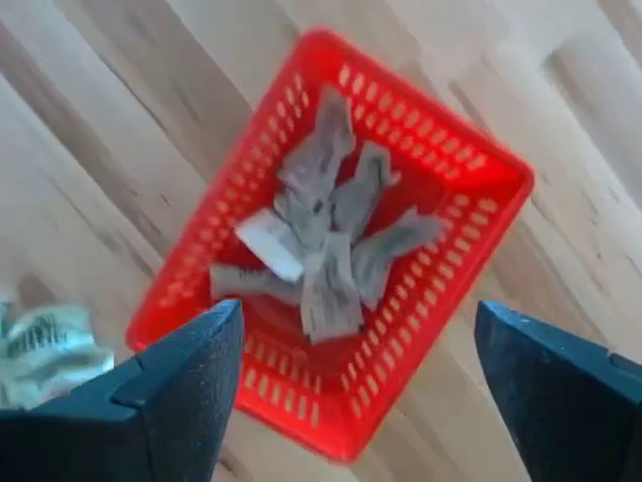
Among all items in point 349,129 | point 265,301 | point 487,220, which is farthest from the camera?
point 265,301

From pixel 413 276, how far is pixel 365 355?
0.048 meters

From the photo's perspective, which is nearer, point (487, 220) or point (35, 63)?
point (487, 220)

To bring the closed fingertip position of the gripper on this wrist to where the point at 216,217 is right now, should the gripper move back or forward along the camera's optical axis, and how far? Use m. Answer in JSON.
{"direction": "forward", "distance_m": 0.084}

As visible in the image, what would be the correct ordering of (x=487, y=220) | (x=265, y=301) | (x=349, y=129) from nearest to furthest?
(x=487, y=220) < (x=349, y=129) < (x=265, y=301)

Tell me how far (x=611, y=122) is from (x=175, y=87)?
238 mm

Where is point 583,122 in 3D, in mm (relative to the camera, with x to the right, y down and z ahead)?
(146, -66, 238)

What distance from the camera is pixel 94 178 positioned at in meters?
0.230

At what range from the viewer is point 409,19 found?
0.229 meters

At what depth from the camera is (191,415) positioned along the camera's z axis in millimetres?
75

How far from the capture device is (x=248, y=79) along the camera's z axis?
0.229 m

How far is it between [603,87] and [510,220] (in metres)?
0.121

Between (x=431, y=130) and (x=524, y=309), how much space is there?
0.414ft

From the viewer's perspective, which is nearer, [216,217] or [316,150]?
[216,217]

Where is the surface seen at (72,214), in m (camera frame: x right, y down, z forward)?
(-0.132, -0.014, 0.231)

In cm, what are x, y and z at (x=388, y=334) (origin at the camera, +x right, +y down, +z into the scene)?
(3.4, 4.6, 21.7)

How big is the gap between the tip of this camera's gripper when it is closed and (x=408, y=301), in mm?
113

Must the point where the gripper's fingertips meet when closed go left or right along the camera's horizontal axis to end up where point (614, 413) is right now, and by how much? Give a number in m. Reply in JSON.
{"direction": "right", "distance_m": 0.031}

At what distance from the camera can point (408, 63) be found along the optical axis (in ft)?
0.759

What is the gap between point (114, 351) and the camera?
0.785 feet

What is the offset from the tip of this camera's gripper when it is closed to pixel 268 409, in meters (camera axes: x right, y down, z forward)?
(-0.035, 0.055, 0.083)

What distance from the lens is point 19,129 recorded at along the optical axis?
0.226 meters

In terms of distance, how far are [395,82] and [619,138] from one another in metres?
0.152

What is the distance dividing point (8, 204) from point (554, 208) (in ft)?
0.972

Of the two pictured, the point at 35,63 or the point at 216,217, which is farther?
the point at 35,63

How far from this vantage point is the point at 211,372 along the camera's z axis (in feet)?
0.275

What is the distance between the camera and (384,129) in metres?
0.209
